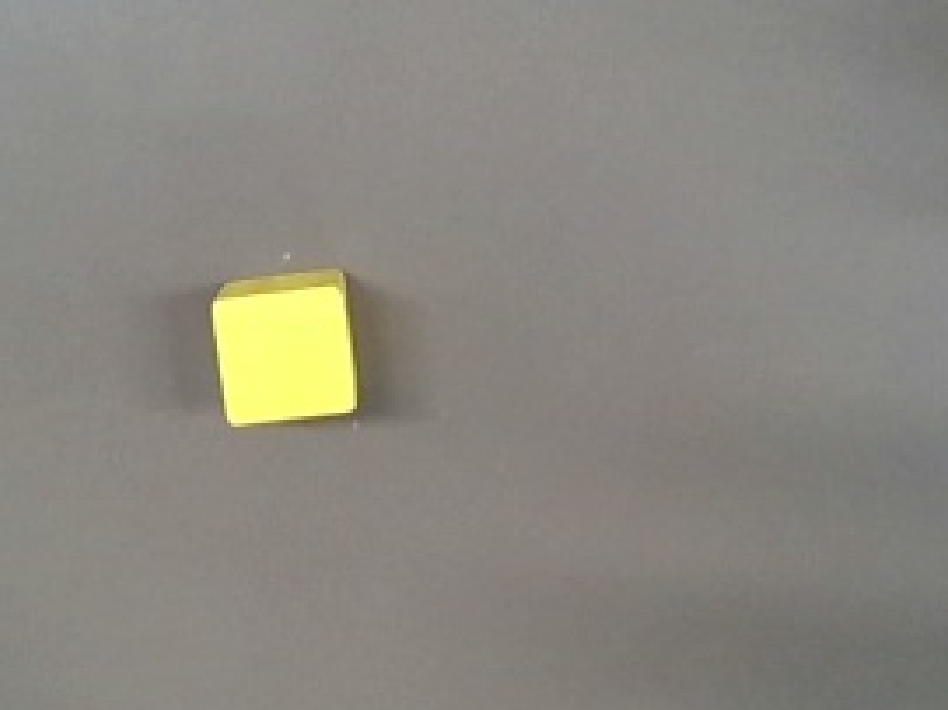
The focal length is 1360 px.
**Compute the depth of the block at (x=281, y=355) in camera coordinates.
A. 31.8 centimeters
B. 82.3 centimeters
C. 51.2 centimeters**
C.

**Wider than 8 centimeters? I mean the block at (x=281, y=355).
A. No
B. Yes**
A.

